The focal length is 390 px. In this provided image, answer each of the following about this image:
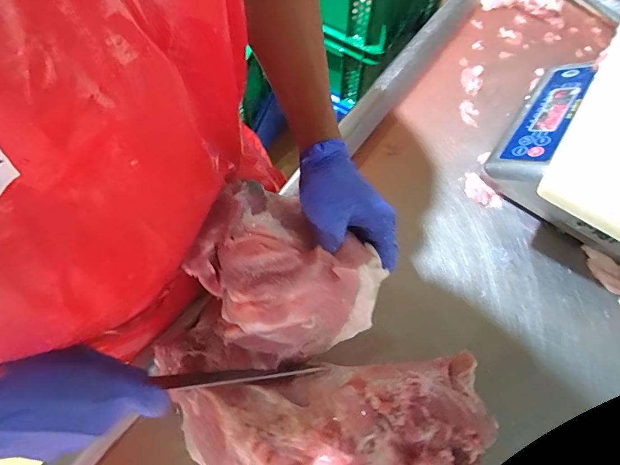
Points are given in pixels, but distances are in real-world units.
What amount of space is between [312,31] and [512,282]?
1.212 ft

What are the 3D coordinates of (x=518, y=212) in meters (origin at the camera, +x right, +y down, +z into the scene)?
(0.278, -0.027, 0.508)

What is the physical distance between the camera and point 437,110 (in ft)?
1.838

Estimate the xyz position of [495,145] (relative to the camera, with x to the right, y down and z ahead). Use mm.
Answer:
(260, -122, 533)

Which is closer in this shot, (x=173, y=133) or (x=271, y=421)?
(x=173, y=133)

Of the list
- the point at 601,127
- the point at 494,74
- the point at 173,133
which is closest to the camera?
the point at 173,133

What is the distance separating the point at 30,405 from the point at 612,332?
0.582 meters

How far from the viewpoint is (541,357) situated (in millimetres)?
437

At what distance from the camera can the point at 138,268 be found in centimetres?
24.7

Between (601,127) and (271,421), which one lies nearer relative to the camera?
(271,421)

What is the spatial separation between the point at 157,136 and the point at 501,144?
0.474m

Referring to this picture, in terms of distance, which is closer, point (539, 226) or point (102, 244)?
point (102, 244)

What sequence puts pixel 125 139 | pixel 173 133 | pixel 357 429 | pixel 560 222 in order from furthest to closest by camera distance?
pixel 560 222
pixel 357 429
pixel 173 133
pixel 125 139

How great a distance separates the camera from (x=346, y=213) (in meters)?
0.324

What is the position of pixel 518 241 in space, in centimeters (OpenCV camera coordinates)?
(26.9, 1.1, 49.1)

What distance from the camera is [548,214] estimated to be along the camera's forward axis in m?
0.480

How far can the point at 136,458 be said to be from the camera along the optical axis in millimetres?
429

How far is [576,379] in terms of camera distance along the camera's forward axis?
429 millimetres

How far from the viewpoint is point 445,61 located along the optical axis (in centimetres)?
59.3

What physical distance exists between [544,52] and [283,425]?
0.654 meters

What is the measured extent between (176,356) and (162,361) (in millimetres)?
17

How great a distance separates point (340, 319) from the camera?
0.343m

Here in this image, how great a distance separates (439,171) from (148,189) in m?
0.416
